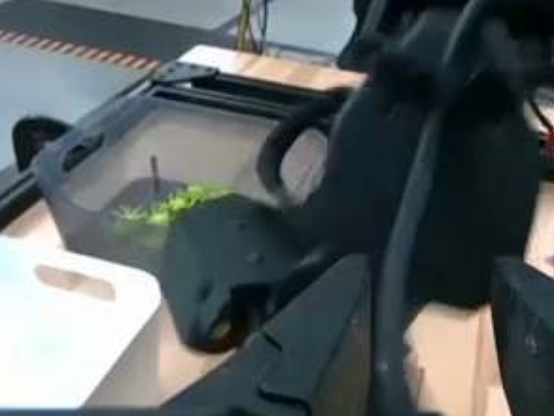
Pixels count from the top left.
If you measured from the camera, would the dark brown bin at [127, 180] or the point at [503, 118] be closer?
The point at [503, 118].
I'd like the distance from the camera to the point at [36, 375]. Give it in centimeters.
41.3cm.
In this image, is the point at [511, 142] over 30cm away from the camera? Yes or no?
No.
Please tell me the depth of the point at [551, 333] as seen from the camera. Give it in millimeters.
73mm.
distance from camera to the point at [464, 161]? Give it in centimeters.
15.6cm.
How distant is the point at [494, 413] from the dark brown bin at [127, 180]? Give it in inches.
14.9in.
